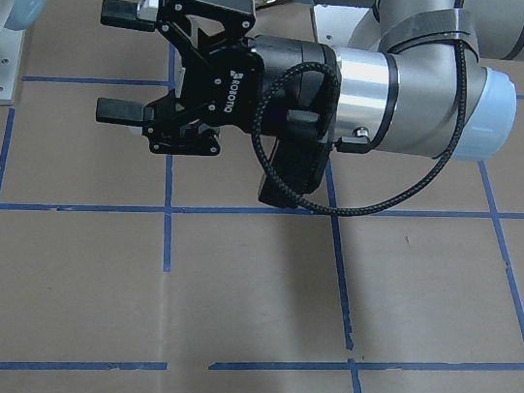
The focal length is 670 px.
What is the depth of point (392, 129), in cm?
51.9
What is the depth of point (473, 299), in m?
0.922
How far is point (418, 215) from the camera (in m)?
0.987
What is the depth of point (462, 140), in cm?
52.7
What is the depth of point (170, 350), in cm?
86.2
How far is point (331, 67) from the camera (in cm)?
50.5
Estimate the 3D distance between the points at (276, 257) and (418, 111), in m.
0.447
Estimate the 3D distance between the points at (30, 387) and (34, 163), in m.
0.349
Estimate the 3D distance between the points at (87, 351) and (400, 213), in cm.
48.7
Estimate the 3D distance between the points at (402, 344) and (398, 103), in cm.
44.8
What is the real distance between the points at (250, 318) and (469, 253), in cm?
33.1
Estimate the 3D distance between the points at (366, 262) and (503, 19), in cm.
43.9
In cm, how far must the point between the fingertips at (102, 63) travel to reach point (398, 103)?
22.5
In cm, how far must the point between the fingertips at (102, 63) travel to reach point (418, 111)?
24.2
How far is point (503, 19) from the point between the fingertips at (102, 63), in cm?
32.6
